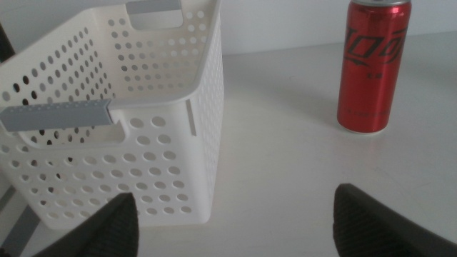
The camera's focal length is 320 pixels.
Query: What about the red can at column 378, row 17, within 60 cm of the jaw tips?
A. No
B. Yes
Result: B
